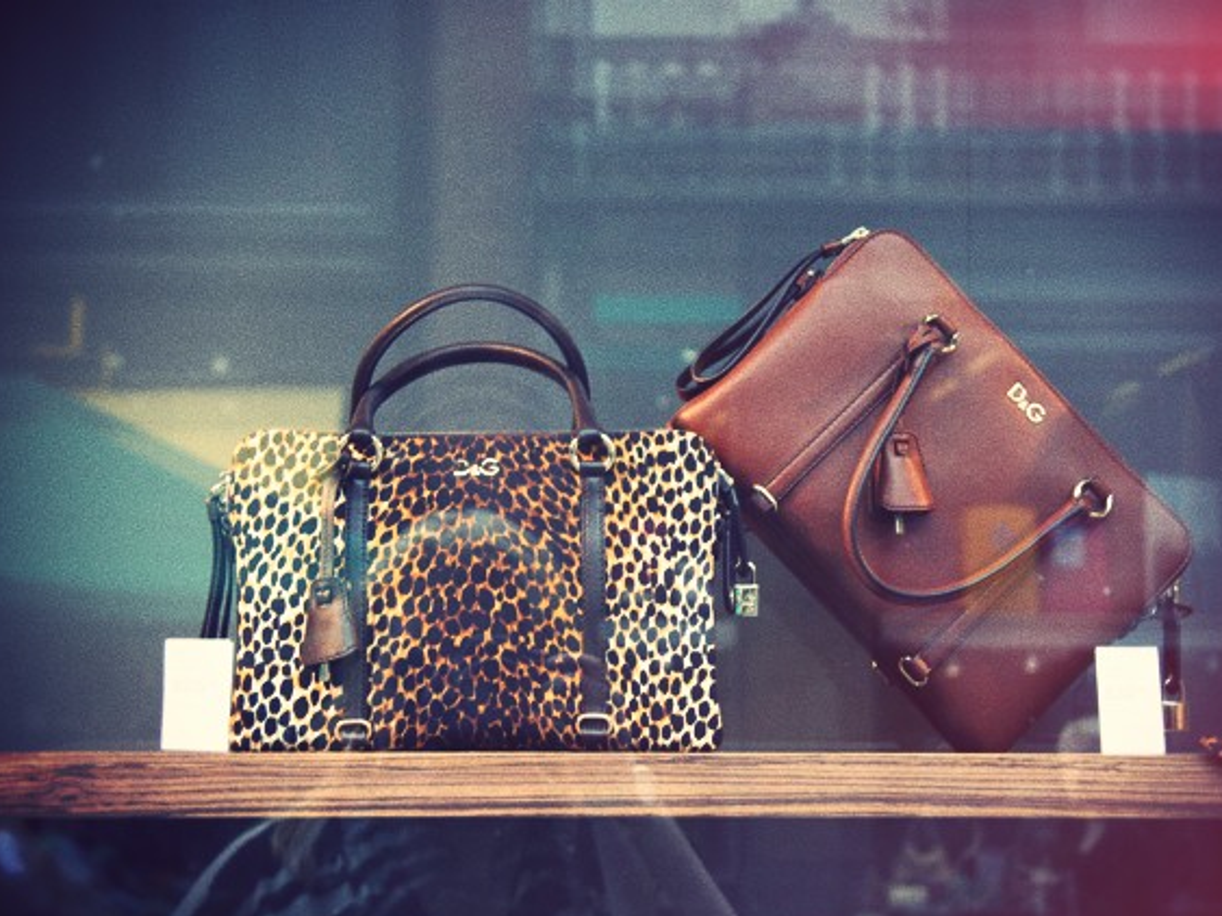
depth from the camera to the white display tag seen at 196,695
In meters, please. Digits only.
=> 1.39
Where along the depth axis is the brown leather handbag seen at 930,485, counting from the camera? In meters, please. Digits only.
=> 1.44
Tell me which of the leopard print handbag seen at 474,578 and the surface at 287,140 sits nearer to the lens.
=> leopard print handbag seen at 474,578
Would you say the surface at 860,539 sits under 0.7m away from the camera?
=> no
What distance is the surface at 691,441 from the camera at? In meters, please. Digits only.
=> 1.41
